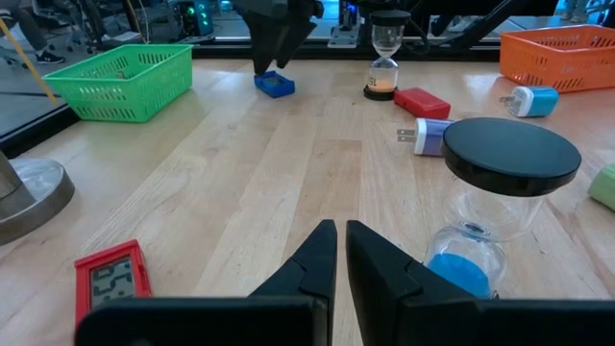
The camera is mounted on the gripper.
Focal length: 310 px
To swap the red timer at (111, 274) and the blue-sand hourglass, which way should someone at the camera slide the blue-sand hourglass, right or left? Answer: left
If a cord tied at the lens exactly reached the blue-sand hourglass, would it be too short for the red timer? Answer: yes
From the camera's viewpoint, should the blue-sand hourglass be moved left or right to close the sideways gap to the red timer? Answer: left
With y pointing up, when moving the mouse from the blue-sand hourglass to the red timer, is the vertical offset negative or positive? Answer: negative
